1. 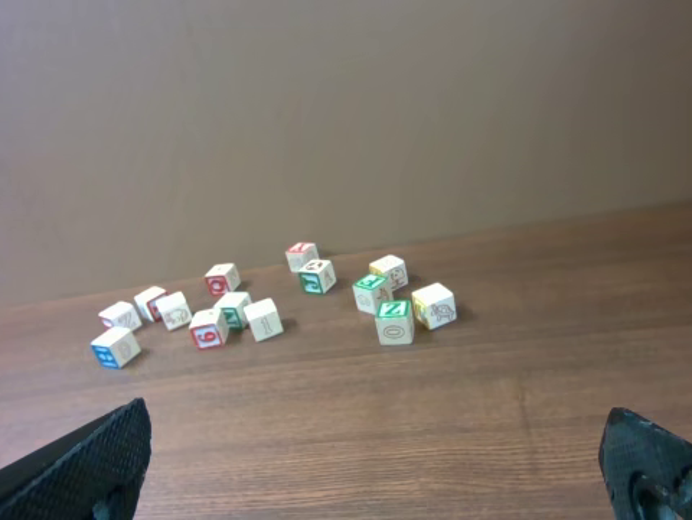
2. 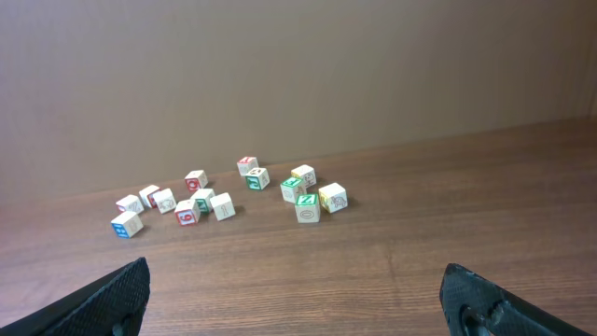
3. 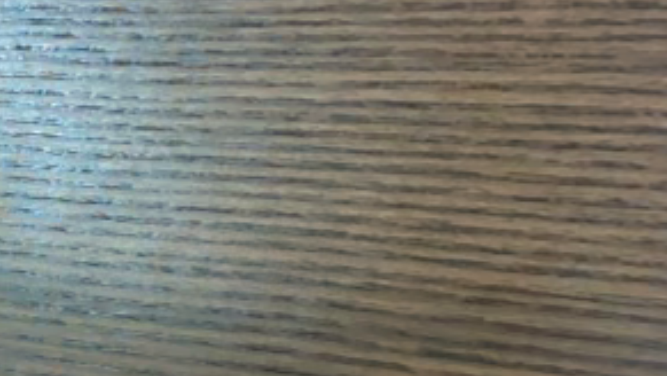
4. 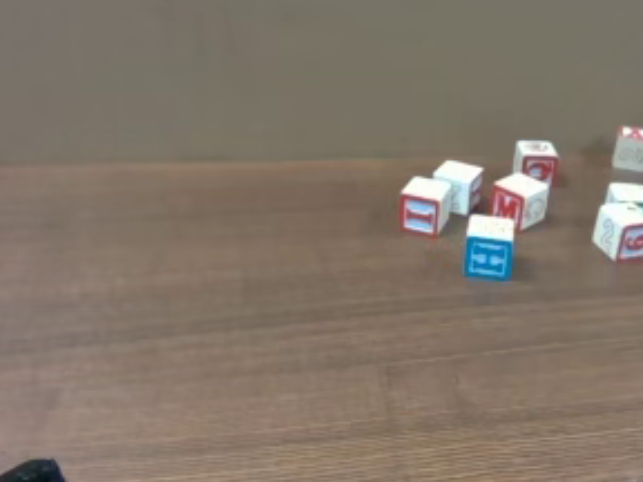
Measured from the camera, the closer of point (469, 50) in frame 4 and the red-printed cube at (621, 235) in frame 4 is the red-printed cube at (621, 235) in frame 4.
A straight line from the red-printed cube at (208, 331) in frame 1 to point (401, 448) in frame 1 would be twenty-six centimetres long.
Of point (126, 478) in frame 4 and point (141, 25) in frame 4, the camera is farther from point (141, 25) in frame 4.
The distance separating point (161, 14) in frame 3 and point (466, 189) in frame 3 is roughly five centimetres.
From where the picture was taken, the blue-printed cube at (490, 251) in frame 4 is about forty-five centimetres away.
